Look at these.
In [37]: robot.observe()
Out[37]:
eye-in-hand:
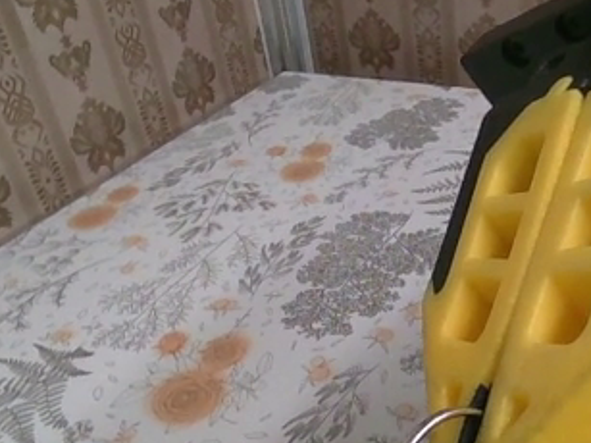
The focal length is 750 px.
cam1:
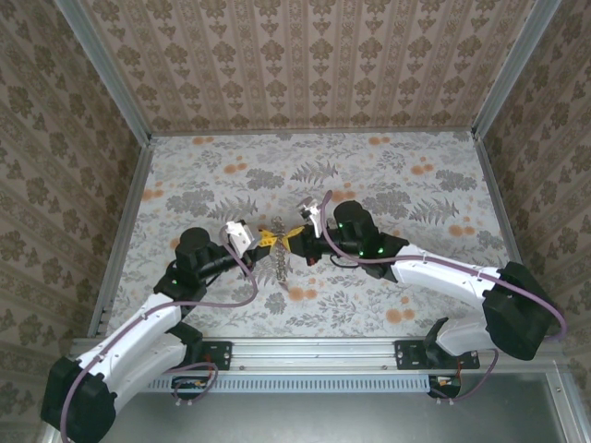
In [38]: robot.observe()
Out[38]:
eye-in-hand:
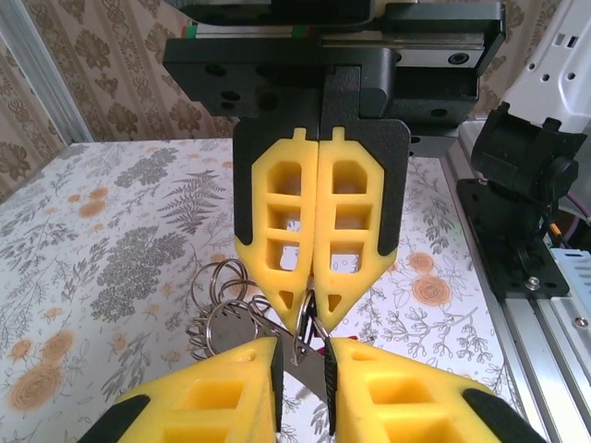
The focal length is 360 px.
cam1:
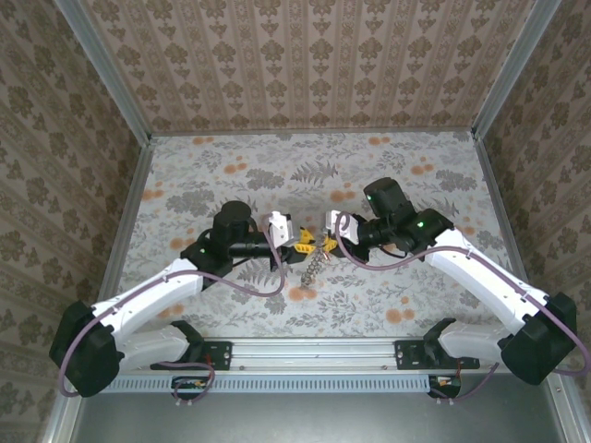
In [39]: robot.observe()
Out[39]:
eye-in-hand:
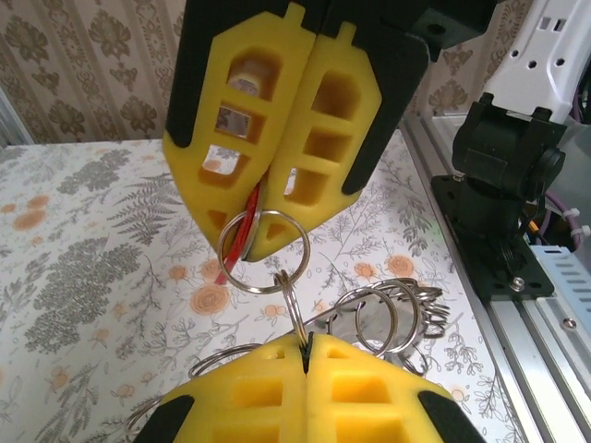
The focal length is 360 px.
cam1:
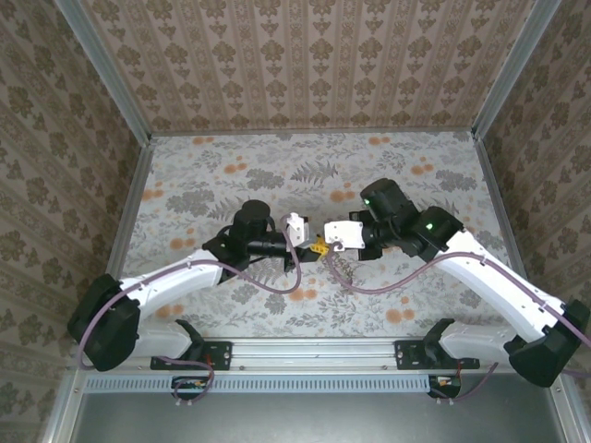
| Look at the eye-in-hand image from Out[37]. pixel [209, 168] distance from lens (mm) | 710 |
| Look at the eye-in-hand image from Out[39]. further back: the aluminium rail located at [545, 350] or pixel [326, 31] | aluminium rail located at [545, 350] |
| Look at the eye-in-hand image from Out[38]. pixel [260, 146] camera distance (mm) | 110 |
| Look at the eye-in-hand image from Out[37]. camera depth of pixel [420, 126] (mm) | 712 |
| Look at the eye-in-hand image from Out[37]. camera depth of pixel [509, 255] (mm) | 107 |
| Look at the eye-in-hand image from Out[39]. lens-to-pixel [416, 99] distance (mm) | 633 |
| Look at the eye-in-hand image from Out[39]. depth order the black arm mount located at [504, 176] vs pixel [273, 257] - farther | pixel [273, 257] |
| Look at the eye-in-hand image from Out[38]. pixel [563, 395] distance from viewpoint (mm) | 292 |
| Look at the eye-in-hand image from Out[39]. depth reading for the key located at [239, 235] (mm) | 93 |
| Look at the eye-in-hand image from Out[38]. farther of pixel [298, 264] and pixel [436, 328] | pixel [436, 328] |
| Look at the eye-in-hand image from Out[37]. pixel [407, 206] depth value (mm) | 585 |
